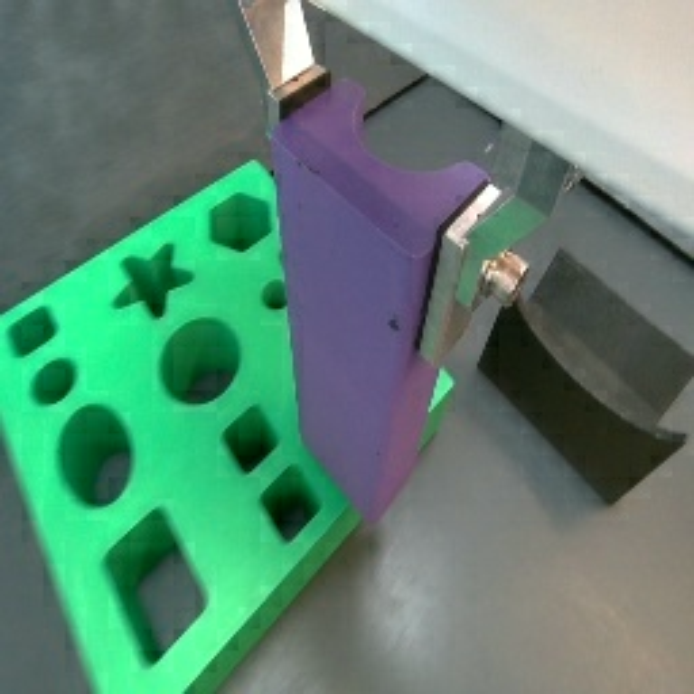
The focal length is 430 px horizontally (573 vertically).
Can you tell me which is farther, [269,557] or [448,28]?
[269,557]

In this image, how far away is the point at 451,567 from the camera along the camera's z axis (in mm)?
275

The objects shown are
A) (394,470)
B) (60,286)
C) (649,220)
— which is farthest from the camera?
(649,220)

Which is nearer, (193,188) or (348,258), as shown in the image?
(348,258)

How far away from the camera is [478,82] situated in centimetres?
7.1

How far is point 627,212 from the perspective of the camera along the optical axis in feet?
1.43

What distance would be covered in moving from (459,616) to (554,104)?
0.829ft

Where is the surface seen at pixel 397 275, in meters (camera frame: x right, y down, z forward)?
(0.016, -0.015, 0.114)

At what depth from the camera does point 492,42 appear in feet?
0.22

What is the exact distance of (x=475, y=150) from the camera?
1.544 ft

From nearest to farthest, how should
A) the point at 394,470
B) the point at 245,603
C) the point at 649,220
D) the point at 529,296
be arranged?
the point at 394,470 → the point at 245,603 → the point at 529,296 → the point at 649,220

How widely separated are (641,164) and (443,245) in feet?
0.17

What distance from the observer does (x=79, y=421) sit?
264 mm

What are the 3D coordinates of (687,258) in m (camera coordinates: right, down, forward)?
(0.339, -0.067, 0.409)

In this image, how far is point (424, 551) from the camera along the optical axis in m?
0.28

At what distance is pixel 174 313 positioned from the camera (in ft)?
0.97

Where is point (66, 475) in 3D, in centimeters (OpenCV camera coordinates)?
(-16.1, 5.6, 24.8)

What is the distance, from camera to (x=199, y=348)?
1.014 feet

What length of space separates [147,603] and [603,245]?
45.1 centimetres

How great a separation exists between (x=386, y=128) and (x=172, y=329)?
313 mm

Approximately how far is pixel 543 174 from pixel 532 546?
0.25m

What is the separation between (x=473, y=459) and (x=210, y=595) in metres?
0.19

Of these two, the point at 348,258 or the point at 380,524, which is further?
the point at 380,524
